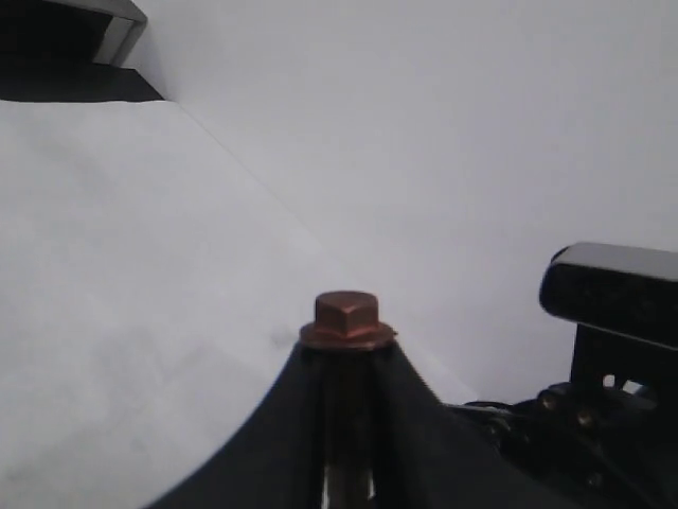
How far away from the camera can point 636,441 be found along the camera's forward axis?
17.2cm

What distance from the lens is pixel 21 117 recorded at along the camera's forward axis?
0.476 meters

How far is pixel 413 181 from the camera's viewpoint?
1.995 feet

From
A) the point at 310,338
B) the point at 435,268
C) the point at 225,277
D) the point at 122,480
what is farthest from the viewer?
the point at 435,268

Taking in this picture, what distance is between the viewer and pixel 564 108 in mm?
533

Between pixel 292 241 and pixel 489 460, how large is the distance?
58.7cm

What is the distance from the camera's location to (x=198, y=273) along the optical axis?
491 mm

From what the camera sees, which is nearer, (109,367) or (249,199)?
(109,367)

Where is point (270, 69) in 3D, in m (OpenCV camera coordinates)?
(-0.084, -0.197, 0.635)

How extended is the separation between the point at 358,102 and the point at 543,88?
199mm

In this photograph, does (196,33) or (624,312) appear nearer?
(624,312)

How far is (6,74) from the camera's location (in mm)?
506

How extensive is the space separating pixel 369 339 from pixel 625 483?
0.113 metres

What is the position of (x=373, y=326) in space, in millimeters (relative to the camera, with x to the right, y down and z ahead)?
(7, 20, 109)

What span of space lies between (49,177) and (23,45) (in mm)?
211

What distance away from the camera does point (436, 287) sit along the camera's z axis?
631mm

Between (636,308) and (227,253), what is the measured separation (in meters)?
0.418

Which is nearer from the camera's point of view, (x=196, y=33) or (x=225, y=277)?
(x=225, y=277)

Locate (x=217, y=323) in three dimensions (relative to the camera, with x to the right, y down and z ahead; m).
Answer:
(-0.108, 0.081, 0.462)

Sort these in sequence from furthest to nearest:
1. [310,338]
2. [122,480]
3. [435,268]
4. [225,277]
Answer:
1. [435,268]
2. [225,277]
3. [122,480]
4. [310,338]

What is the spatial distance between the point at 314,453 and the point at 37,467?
0.902 feet

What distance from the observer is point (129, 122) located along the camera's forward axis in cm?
58.9

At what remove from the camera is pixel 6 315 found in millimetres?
337
